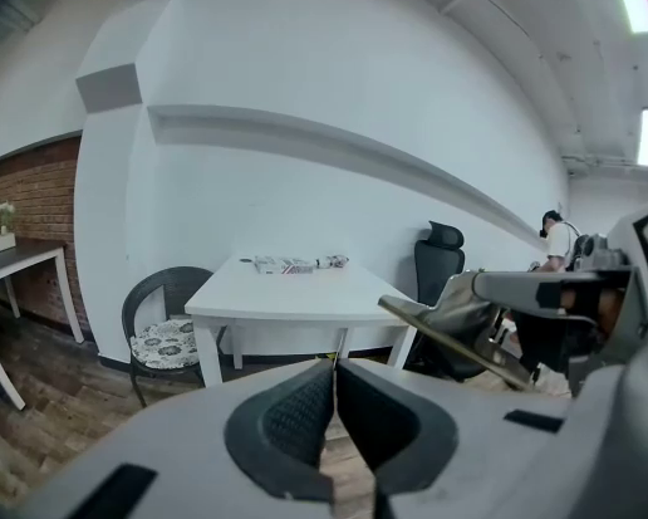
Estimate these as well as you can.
Prompt: Out of the spot at [189, 174] and the strip at pixel [455, 344], which one is the farther away?
Response: the spot at [189, 174]

Prompt: Say the depth of the spot at [270, 125]. (in meters)
Response: 0.879 m

Prompt: What's the range from the camera to the spot at [269, 175]? (in meters)
Response: 0.958 m

Prompt: Is the spot at [502, 206] located more distant from the camera compared to the spot at [477, 160]? (yes/no)
Response: yes

Prompt: Estimate the distance from the camera to the spot at [176, 378]. (in meters)
Response: 0.883 m

Prompt: How far is the spot at [425, 253] from me, looking through this camera? (in meters)
Response: 1.141 m

